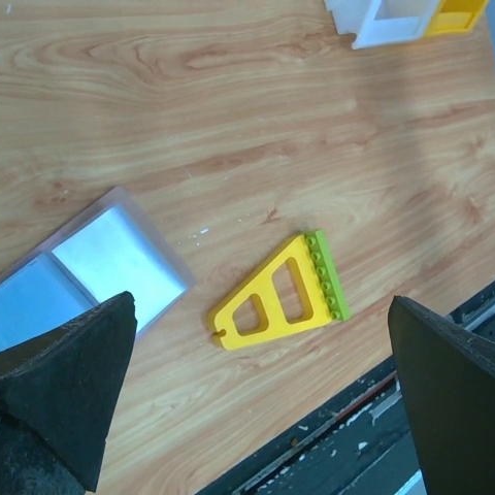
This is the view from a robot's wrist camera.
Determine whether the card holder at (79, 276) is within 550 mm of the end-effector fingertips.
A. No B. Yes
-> B. Yes
